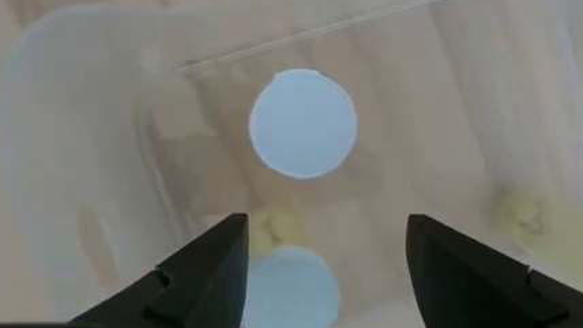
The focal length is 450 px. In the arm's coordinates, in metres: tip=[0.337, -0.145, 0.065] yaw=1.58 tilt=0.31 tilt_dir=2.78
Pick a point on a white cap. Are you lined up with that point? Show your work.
White cap: pixel (304, 116)
Spot straight below the gripper: (300, 190)
Error right in the image: about -0.009 m
Error up in the image: about 0.028 m
Image right, in the arm's axes = (cos(yaw), sin(yaw)) = (cos(1.58), sin(1.58)) = (-0.009, 1.000)
Image up, in the arm's axes = (-sin(yaw), cos(yaw)) = (-1.000, -0.009)
Move = error right * image right + error up * image up = -0.009 * (-0.009, 1.000) + 0.028 * (-1.000, -0.009) = (-0.028, -0.009) m
New position = tip + move = (0.337, -0.145) + (-0.028, -0.009) = (0.309, -0.154) m
Length of the move = sqrt((-0.028)^2 + (-0.009)^2) = 0.029 m
Lined up (within 0.02 m)? 0.029 >= 0.02, so no
